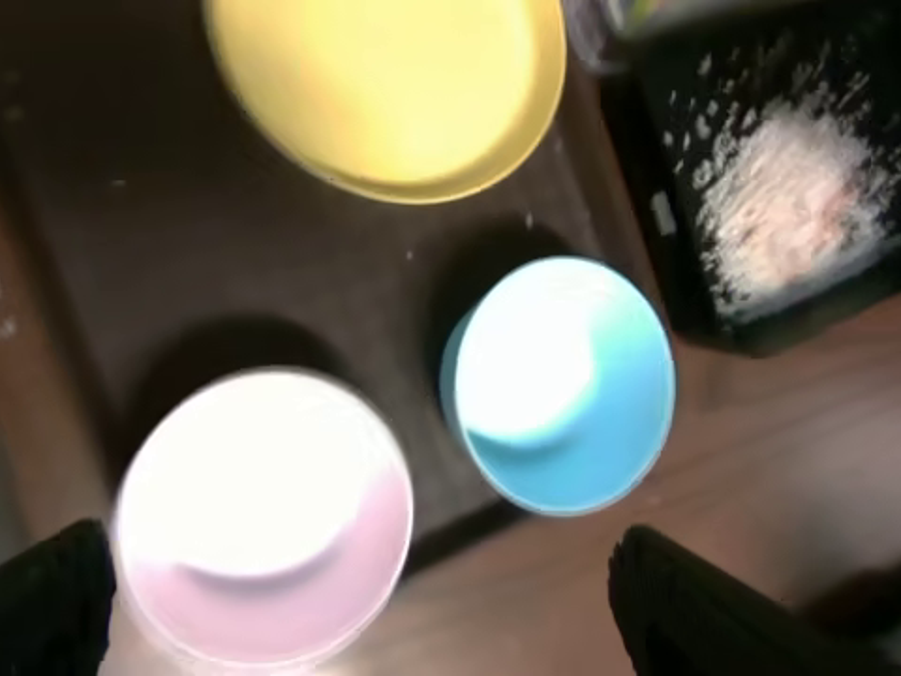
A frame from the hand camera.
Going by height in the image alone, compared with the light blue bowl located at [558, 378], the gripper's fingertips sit lower.
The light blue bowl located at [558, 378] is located 264mm from the end effector's fingertips.
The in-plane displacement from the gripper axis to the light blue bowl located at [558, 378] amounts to 107mm right and 95mm down.
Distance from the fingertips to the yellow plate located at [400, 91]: 274mm.
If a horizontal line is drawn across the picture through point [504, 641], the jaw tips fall above it.
